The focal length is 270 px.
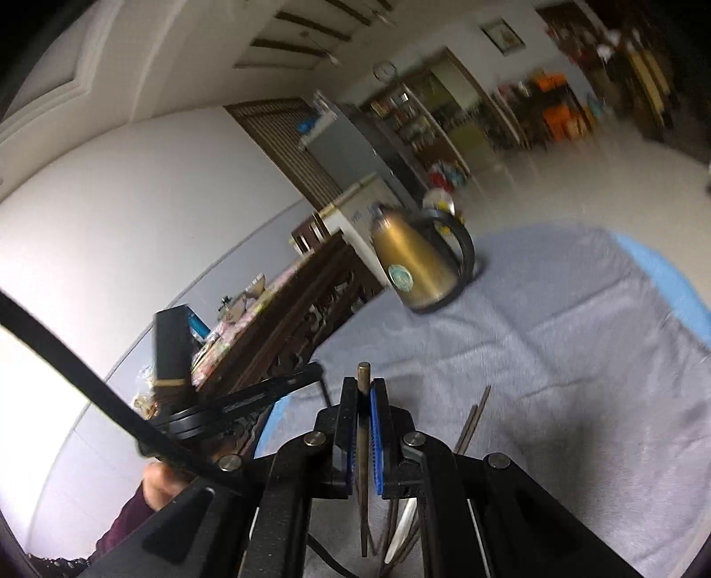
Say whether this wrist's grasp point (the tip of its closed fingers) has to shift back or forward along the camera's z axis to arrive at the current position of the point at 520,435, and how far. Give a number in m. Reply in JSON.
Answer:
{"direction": "forward", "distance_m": 0.118}

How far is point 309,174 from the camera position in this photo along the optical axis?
2.72 metres

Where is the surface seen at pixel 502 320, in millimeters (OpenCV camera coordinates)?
(231, 11, 401)

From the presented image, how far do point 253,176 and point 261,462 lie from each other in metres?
2.63

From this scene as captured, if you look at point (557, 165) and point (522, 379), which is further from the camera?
point (557, 165)

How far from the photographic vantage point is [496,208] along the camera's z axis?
225.0cm

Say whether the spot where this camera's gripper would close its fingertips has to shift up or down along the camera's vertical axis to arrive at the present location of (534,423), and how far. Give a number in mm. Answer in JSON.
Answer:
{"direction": "down", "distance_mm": 87}

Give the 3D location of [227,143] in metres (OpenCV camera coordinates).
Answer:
(-1.249, -1.608, 1.995)

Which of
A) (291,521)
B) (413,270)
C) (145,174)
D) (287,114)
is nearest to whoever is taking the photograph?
(291,521)

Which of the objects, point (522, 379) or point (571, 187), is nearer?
point (522, 379)

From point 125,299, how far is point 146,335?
26.3 centimetres

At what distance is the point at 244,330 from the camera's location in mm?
700

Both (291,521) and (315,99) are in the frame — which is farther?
(315,99)

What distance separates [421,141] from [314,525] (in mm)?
4905

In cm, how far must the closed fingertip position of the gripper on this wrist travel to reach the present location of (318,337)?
75.1

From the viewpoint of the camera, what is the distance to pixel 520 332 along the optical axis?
357mm

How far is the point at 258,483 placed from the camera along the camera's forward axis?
0.210 feet

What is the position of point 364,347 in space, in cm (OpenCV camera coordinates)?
(1.0, 7.7, 64.0)

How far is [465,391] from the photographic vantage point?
0.35 meters

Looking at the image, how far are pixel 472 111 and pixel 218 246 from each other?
14.591 feet

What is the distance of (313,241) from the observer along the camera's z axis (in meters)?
1.63

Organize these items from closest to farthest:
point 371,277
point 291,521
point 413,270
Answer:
point 291,521, point 413,270, point 371,277

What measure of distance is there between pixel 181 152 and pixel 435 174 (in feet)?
11.35

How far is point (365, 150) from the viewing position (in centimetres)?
257.7

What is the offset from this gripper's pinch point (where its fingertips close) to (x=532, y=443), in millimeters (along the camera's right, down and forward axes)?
(186, 104, 99)

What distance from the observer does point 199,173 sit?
1.73m

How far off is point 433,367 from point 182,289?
5.382ft
